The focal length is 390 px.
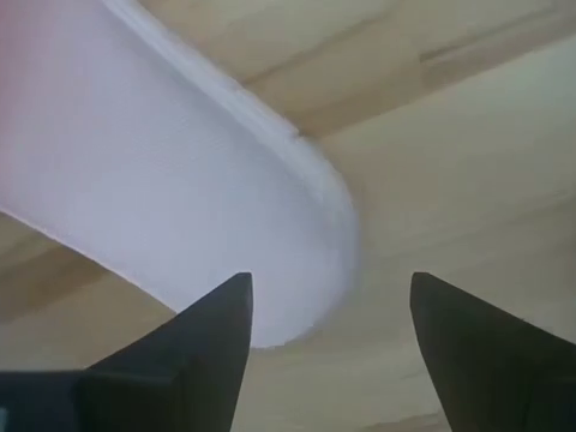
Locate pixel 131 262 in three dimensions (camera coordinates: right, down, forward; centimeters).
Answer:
(-6.9, 2.1, 17.4)

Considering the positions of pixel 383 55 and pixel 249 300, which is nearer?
pixel 249 300

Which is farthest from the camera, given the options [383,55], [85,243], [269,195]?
[85,243]

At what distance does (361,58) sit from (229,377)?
10.1 cm

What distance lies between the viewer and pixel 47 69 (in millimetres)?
149

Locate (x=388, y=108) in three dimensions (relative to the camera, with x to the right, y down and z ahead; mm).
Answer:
(33, -36, 129)

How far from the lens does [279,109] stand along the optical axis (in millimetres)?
136

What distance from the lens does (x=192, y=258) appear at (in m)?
0.167

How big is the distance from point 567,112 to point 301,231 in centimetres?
9.6

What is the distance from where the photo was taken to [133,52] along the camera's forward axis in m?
0.140

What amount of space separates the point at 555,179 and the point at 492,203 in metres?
0.021

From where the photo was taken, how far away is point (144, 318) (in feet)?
0.605

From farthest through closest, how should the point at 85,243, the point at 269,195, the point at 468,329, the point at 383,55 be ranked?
1. the point at 85,243
2. the point at 269,195
3. the point at 383,55
4. the point at 468,329

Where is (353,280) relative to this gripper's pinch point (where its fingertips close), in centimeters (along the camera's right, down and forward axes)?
(1.2, 0.6, 4.6)

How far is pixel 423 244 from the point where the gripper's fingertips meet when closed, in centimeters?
5.1

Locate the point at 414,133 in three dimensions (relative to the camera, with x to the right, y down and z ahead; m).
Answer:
(0.043, -0.028, 0.130)

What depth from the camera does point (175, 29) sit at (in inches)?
5.25

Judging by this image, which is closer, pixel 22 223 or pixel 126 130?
pixel 126 130

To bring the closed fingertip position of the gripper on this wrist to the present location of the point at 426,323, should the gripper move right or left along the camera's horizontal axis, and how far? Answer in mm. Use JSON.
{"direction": "right", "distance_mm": 20}

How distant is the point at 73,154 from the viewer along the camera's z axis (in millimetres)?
160

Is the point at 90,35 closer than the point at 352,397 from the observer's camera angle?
Yes

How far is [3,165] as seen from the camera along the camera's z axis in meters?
0.169

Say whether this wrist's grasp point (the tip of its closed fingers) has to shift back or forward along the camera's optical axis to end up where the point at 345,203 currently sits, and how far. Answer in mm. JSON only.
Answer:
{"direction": "forward", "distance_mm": 35}

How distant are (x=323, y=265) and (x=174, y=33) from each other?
10.0 centimetres

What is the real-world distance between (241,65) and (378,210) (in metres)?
0.070

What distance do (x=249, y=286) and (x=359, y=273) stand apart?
0.067 metres

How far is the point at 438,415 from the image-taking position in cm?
17.0
